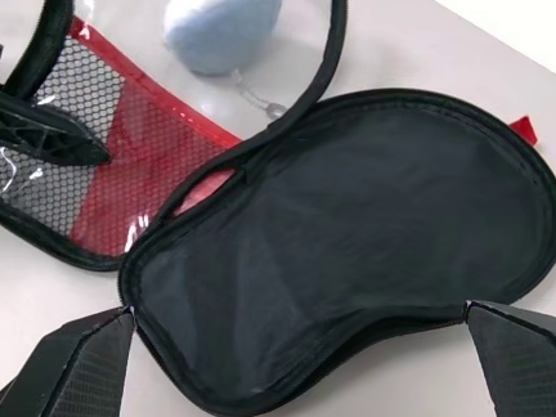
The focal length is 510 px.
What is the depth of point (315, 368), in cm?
23.7
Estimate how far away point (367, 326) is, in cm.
23.7
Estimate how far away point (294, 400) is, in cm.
25.7
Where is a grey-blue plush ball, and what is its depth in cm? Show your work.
Position in the image: (219, 13)
Opposite edges: (164, 23), (274, 23)
Size in the image = 274 - 164 = 110 px
Actual size ≈ 7.6 cm
Depth = focal length · actual size / size in the image = 510 · 7.6 / 110 = 35.2 cm
